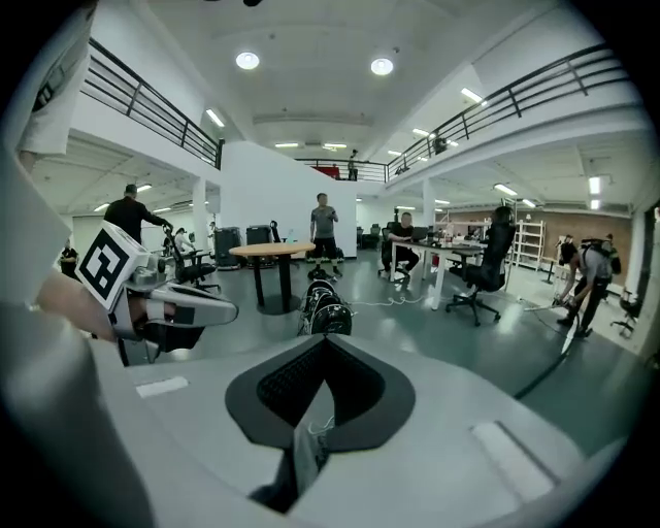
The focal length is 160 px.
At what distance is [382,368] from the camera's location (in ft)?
0.214

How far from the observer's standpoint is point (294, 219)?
414.6cm

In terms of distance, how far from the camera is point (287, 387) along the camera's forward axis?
7.2 centimetres

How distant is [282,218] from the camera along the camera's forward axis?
4.066 metres

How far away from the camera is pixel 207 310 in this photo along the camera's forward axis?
142mm

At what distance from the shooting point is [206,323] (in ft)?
0.465

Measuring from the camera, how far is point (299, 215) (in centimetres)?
417.7

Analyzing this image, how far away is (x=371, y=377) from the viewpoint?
0.218 feet

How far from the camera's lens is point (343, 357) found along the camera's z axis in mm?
86

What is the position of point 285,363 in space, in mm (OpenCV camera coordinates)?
(-23, 54, 71)

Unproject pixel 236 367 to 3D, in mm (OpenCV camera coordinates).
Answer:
(-45, 52, 60)

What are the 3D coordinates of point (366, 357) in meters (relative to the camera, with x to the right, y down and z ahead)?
(0.020, 0.053, 0.075)
